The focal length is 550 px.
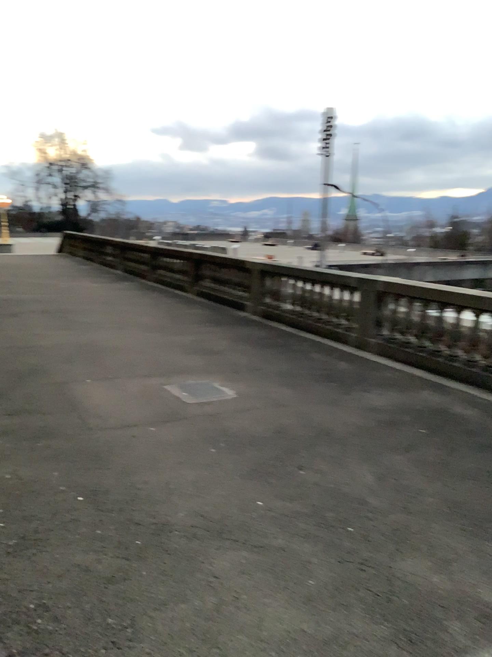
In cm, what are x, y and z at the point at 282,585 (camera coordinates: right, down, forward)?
(18, 127, 263)

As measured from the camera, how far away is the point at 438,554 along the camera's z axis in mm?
2967

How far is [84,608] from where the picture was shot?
2.40m

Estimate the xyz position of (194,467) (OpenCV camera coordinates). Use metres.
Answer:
(-0.35, 1.02, 3.83)

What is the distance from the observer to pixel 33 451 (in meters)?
3.94

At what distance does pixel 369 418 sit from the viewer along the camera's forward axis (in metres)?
4.98

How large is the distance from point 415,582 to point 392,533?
427 millimetres

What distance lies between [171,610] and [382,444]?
248 cm

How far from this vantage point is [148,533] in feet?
9.77

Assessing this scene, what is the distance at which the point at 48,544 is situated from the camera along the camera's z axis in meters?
2.84

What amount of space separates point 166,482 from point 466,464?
2267mm

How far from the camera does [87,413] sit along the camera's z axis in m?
4.75

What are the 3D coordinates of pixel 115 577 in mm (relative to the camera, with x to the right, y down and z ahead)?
(-620, 1222, 2607)

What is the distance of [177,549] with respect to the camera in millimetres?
2855

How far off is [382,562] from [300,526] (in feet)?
1.65

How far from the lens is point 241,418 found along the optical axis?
15.9 ft
